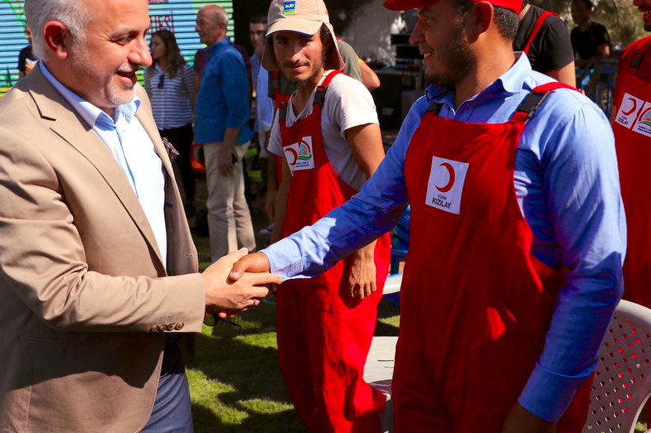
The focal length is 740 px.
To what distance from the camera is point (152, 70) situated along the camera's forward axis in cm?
759

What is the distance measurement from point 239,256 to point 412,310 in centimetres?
56

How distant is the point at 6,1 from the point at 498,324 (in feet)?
39.7

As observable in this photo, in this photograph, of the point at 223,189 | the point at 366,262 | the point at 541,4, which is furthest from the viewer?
the point at 541,4

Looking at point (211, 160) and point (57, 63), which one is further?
point (211, 160)

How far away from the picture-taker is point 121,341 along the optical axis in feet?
6.11

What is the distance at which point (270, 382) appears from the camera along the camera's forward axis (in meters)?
4.41

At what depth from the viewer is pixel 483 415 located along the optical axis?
180 centimetres

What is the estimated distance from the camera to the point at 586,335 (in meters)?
1.68

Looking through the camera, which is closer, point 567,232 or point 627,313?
point 567,232

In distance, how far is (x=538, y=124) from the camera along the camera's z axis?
1.70 metres

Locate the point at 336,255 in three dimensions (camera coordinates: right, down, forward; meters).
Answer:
(0.03, 0.12, 2.28)

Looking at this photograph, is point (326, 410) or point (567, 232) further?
point (326, 410)

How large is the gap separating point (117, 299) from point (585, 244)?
42.4 inches

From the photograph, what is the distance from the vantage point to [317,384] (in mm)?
3003

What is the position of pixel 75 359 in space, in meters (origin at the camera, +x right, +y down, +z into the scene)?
(-0.61, 0.35, 1.80)

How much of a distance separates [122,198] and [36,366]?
17.9 inches

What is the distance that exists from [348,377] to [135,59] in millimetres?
1654

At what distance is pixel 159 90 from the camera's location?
292 inches

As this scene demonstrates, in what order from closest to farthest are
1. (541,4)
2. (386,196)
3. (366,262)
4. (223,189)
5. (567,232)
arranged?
(567,232) → (386,196) → (366,262) → (223,189) → (541,4)

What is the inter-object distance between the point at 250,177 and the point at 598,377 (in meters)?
6.44

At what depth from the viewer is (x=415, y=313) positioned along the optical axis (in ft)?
6.35

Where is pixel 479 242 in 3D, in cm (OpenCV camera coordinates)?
(36, 6, 173)
